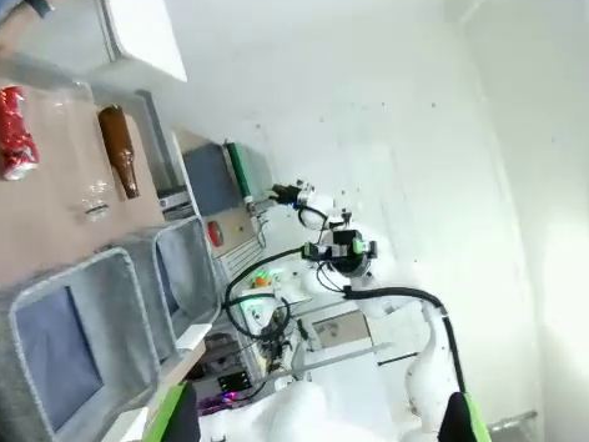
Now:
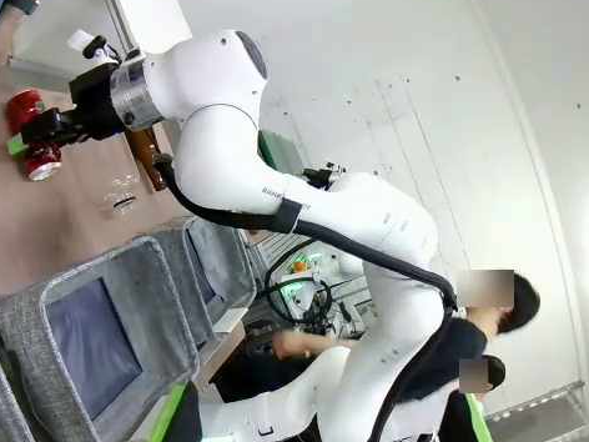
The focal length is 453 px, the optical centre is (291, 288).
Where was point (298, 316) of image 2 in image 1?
[257, 332]
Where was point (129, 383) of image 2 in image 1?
[89, 398]
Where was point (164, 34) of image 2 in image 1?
[149, 38]
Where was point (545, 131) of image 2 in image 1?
[517, 164]
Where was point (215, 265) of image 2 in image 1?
[180, 278]
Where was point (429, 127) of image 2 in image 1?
[401, 152]
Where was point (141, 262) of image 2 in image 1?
[110, 273]
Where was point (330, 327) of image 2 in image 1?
[286, 344]
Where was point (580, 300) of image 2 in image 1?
[539, 332]
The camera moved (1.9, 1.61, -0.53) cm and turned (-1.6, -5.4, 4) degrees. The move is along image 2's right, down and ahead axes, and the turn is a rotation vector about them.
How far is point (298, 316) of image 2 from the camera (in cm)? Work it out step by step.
Same point in image 1: (257, 332)
Lens distortion: small
Without the rotation = (257, 332) rotated by (1.6, 5.4, -4) degrees = (302, 320)
Shift in x = 302 - 298 = 4 px, too small to triangulate
Depth ~ 204.2 cm
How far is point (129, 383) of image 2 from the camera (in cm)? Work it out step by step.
Same point in image 1: (89, 398)
Lens distortion: too large to triangulate
Depth ~ 63.4 cm
